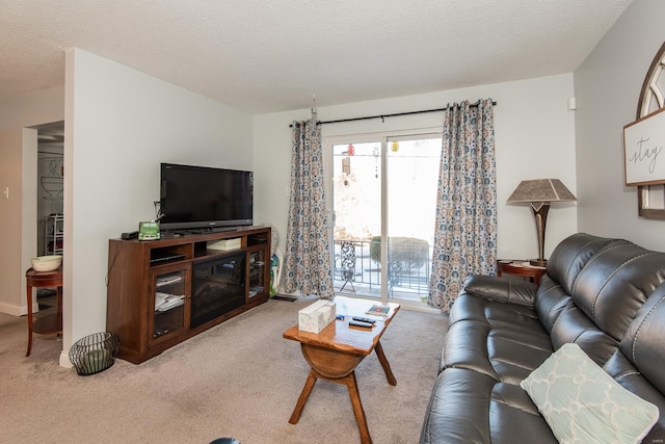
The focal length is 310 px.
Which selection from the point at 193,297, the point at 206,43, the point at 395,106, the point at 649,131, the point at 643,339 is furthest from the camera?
the point at 395,106

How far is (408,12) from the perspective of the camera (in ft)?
6.60

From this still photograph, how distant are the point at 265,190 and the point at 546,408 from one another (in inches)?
152

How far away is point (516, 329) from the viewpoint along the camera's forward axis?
1.88m

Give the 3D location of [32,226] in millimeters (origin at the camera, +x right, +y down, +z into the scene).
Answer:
(-3357, 47, 3512)

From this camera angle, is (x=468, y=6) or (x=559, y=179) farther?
(x=559, y=179)

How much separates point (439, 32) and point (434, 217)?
1879 mm

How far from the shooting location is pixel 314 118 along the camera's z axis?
12.9ft

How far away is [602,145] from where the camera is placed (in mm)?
2406

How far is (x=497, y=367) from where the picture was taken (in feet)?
4.79

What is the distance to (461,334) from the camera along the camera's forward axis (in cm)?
176

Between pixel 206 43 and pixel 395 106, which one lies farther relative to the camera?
pixel 395 106

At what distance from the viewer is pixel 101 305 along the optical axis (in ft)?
8.59

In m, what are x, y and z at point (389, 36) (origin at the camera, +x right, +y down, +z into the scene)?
(0.42, -1.36, 2.30)

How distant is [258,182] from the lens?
4.46 m

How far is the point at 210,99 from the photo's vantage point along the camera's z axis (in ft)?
12.2

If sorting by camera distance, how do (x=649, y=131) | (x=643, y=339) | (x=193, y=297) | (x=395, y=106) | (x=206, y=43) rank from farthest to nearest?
1. (x=395, y=106)
2. (x=193, y=297)
3. (x=206, y=43)
4. (x=649, y=131)
5. (x=643, y=339)

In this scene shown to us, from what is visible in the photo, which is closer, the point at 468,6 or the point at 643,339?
the point at 643,339

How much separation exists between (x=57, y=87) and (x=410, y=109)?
3.74 meters

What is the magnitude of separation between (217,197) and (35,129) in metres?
2.18

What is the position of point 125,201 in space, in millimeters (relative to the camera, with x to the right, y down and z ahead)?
(-1856, -186, 2809)

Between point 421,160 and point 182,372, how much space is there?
312 centimetres

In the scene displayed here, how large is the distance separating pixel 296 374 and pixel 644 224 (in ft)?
7.83
